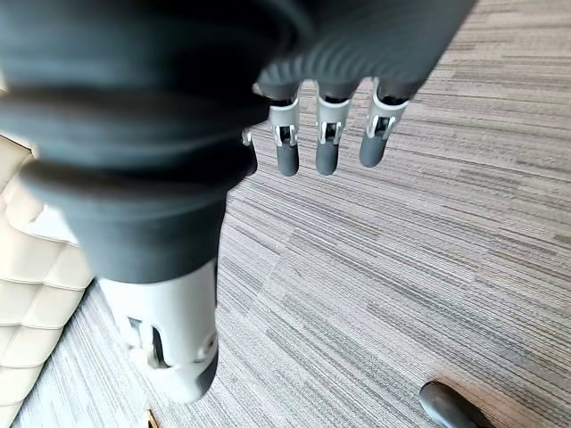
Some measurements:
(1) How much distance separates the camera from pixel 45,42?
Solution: Looks like 3.6 cm.
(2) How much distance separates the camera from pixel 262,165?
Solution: Looks like 95.7 cm.
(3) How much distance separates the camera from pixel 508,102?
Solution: Looks like 60.1 cm.
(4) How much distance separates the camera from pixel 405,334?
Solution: Looks like 56.6 cm.
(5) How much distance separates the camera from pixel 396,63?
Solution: Looks like 8.0 cm.
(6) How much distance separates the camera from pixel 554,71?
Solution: Looks like 57.2 cm.
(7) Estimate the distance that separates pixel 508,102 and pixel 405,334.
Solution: Best guess: 54.0 cm.
